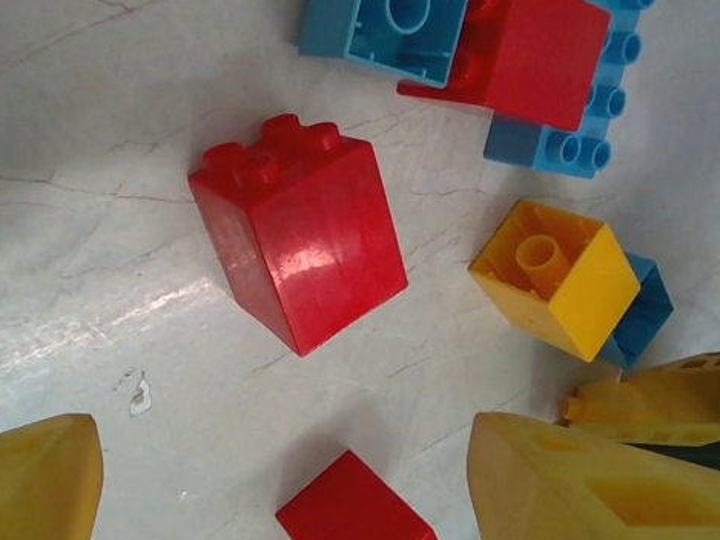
the yellow brick at 553,275 camera range: 0.181 m
the tall red brick at 295,229 grasp width: 0.043 m
depth of the tall red brick at 295,229: 0.122 m
